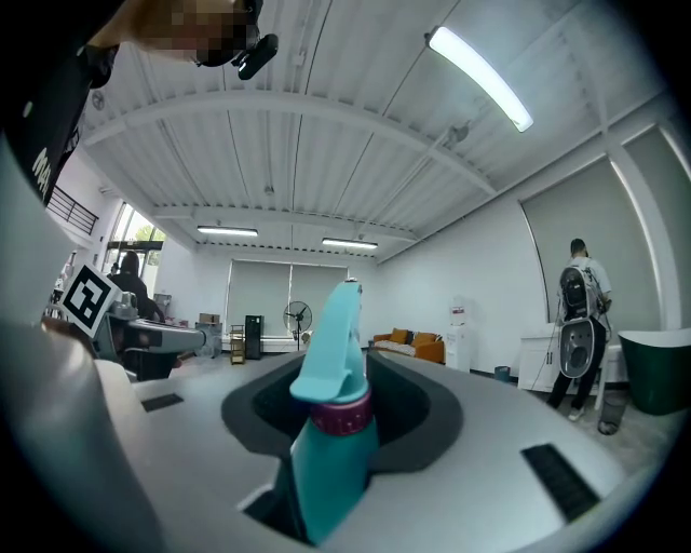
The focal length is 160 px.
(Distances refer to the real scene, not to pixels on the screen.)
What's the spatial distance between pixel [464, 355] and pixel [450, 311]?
2.5 feet
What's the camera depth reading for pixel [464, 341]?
7.0 feet
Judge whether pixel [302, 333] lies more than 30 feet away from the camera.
nope
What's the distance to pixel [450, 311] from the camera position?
7.9 feet
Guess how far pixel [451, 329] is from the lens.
7.5 feet
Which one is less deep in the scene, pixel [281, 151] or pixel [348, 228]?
pixel [281, 151]
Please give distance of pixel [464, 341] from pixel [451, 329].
0.9 feet
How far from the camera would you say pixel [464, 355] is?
6.9 feet
